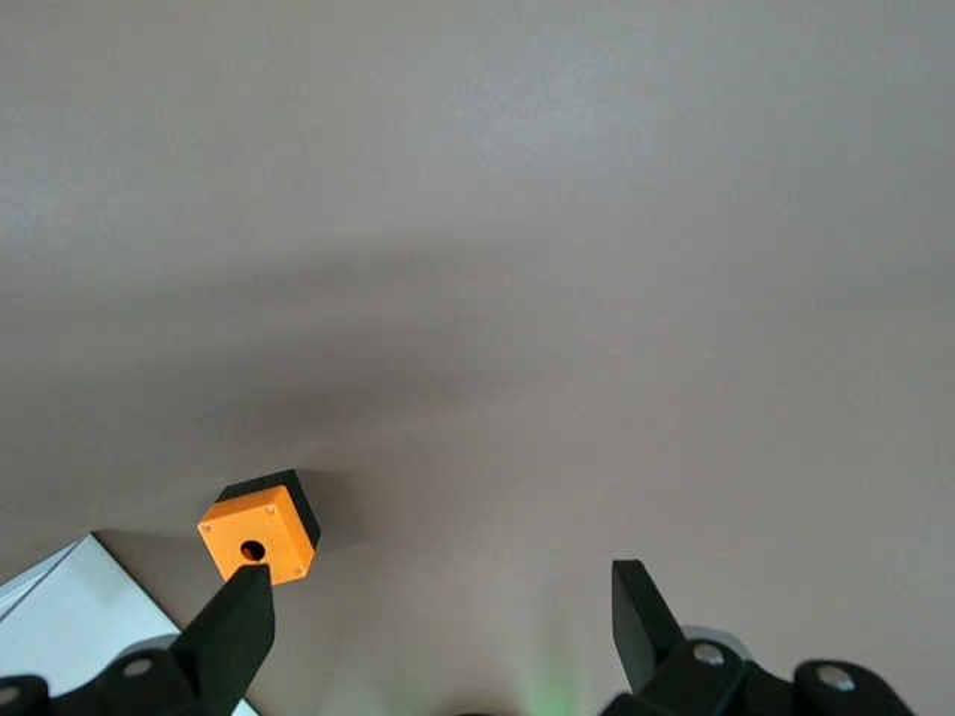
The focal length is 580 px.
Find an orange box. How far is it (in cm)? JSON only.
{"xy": [260, 522], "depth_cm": 49.2}
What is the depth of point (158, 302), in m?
0.49
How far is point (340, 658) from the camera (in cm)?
61.6
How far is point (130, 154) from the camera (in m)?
0.46
